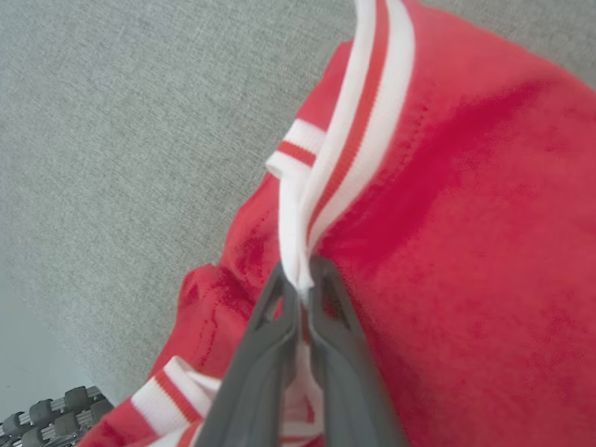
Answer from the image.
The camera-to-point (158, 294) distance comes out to 16.4 cm.
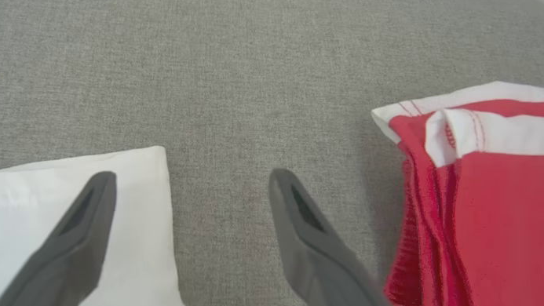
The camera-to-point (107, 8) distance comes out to 21.9 cm.
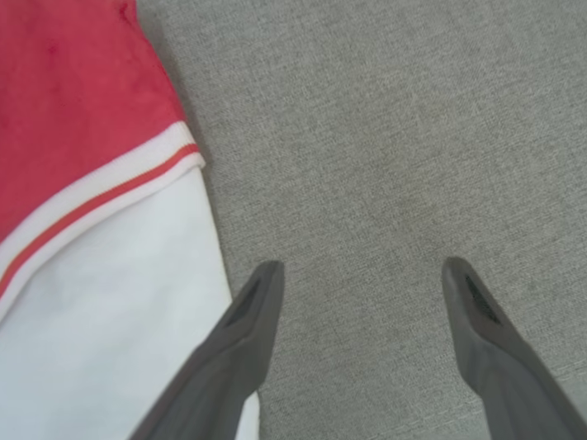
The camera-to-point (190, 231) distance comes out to 16.7 cm.
